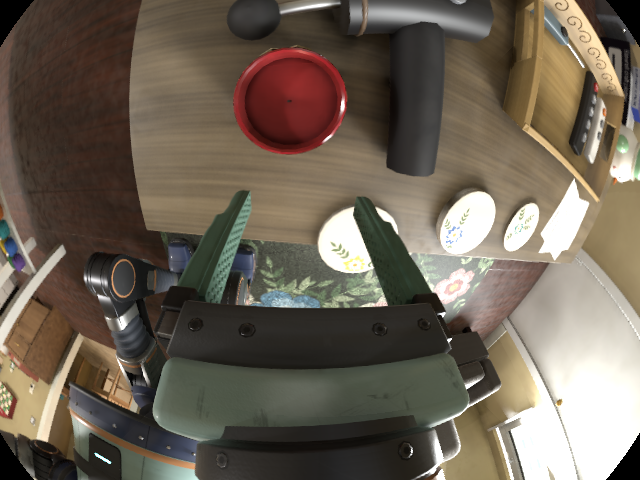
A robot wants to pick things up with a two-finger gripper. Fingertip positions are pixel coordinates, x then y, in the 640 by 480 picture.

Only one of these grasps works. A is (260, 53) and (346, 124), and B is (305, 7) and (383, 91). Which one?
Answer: A

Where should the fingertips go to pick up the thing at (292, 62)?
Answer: [[238, 73], [353, 111]]

